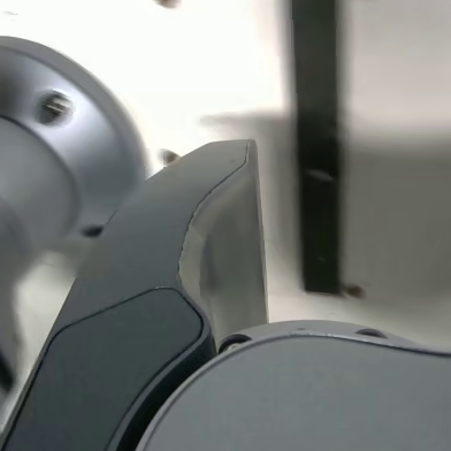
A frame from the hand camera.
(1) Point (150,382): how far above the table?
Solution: 12.1 centimeters
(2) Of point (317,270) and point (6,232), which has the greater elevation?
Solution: point (6,232)
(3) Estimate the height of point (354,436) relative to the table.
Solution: 12.6 centimeters
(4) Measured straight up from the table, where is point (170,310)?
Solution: 10.9 centimeters
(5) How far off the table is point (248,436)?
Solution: 12.8 centimeters
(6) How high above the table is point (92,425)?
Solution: 12.8 centimeters
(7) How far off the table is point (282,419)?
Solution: 12.5 centimeters
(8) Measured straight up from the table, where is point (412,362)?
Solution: 11.5 centimeters
